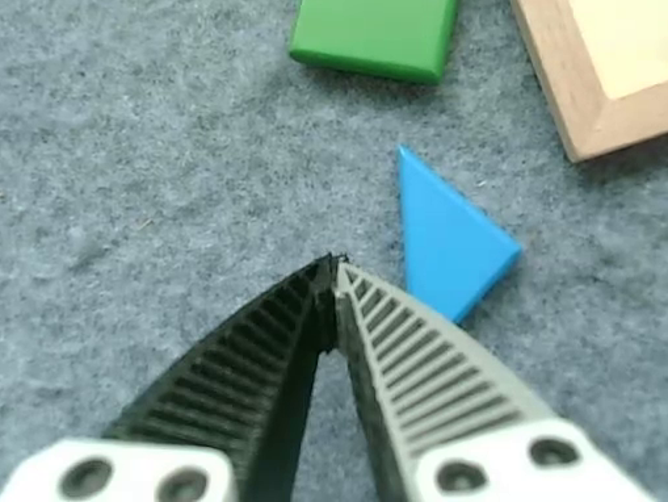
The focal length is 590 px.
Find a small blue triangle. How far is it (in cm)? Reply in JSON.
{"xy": [458, 252], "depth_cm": 12.5}
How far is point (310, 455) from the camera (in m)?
0.138
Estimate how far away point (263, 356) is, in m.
0.094
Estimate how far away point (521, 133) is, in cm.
13.4
